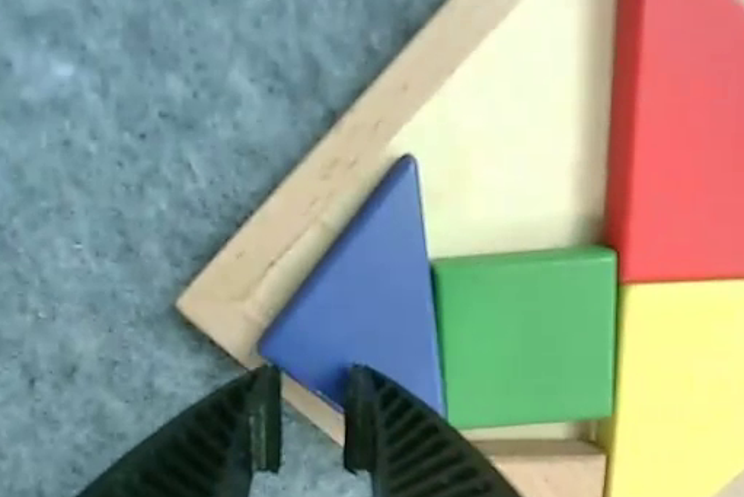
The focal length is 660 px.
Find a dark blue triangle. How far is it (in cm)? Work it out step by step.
Position in the image: (374, 308)
Edge pixels: (291, 297), (432, 284)
Size in pixels = √((432 − 291)² + (297 − 284)²) = 142 px
Actual size ≈ 2.7 cm
Distance from the camera = focal length × actual size / size in pixels = 660 × 2.7 / 142 = 12.5 cm
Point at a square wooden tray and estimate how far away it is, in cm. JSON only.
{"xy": [358, 161], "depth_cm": 12.3}
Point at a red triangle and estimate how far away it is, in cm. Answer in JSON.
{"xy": [693, 104], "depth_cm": 12.0}
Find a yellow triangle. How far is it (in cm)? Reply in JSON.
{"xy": [693, 394], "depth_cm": 13.4}
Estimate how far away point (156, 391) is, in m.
0.14
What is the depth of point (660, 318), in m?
0.13
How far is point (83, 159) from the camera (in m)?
0.13
